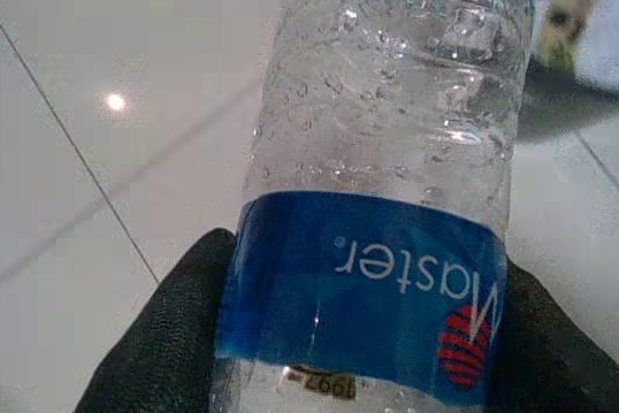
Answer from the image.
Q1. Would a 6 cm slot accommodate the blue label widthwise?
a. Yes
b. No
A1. a. Yes

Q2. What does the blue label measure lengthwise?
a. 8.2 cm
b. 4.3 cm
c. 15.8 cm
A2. b. 4.3 cm

